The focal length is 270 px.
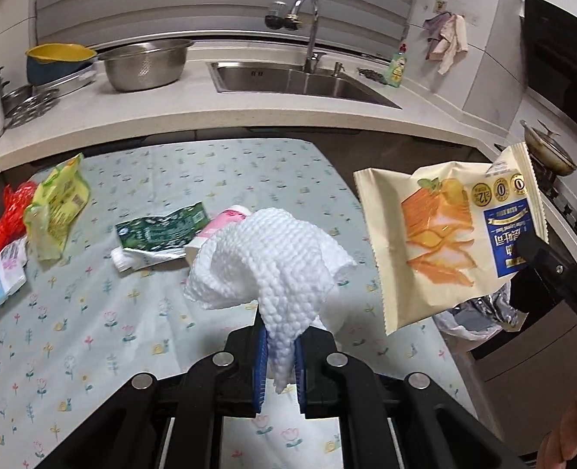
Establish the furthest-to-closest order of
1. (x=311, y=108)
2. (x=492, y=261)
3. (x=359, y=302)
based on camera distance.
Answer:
(x=311, y=108) → (x=359, y=302) → (x=492, y=261)

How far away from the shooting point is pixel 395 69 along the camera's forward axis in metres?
0.959

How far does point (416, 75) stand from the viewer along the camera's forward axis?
1.026m

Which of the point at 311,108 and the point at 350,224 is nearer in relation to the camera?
the point at 350,224

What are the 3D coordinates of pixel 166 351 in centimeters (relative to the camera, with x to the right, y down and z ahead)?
(-12.2, 11.7, 22.8)

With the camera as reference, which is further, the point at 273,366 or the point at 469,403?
the point at 469,403

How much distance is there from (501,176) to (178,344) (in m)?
0.312

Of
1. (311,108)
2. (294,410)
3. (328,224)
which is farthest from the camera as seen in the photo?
(311,108)

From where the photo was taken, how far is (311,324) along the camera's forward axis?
10.3 cm

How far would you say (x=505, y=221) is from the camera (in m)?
0.134

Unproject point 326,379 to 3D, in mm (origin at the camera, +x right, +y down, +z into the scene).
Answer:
(12, 44, 72)

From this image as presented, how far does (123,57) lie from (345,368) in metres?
0.730

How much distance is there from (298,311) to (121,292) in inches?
10.09

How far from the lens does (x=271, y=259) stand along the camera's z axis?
0.109 metres

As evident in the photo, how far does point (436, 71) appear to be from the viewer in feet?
2.984

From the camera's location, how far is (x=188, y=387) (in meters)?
0.061

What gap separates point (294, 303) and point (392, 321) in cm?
8.9

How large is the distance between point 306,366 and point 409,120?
0.784 metres

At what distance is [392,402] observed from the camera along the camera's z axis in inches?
2.42

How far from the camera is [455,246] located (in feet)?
0.477

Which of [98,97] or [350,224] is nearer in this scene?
[350,224]

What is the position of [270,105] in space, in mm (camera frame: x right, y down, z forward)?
(-38, -277, 527)

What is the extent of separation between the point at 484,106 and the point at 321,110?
3.040 ft
